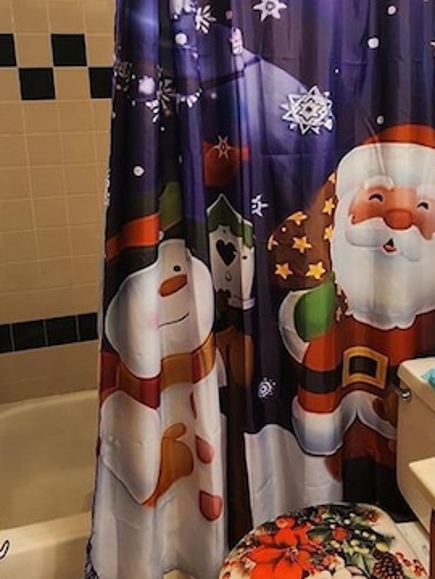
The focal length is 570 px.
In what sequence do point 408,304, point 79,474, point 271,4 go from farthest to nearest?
point 79,474, point 408,304, point 271,4

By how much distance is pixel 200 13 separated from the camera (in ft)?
4.12

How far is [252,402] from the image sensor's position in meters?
1.55

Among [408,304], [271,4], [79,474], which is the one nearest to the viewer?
[271,4]

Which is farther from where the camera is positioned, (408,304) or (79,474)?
(79,474)

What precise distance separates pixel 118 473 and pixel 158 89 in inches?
37.2

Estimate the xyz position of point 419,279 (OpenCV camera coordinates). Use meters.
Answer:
(0.56, -0.03, 1.54)

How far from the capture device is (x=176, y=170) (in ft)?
4.40

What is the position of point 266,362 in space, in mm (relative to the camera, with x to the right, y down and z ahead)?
(134, 171, 1514)

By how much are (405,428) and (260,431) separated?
38cm

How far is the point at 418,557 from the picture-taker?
53.9 inches

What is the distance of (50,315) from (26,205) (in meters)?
0.41

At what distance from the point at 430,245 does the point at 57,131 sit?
1.33 m

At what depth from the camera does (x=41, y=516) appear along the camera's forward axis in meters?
2.14

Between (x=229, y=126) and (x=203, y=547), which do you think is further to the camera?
(x=203, y=547)

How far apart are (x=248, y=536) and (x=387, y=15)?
1.30 m

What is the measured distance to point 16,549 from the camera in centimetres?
165

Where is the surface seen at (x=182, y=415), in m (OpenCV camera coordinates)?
(-0.08, 0.30, 1.56)

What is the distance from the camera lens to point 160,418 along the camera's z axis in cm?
151

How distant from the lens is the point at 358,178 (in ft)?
4.72

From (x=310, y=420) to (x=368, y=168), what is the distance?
0.68 metres

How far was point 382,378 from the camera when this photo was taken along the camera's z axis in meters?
1.63

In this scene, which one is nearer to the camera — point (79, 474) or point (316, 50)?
point (316, 50)
